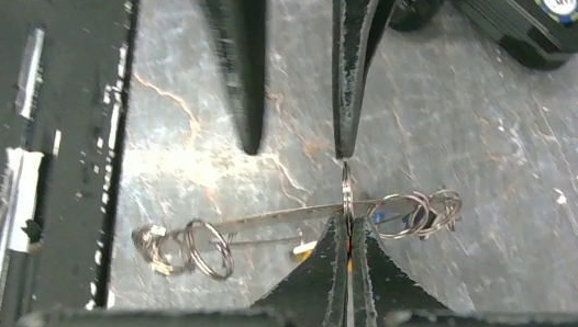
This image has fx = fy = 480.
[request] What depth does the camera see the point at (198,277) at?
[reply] 33.8 centimeters from the camera.
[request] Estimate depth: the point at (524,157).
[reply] Close to 35.1 centimeters.
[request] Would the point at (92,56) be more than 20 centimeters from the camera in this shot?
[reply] yes
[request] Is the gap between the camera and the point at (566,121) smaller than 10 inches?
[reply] no
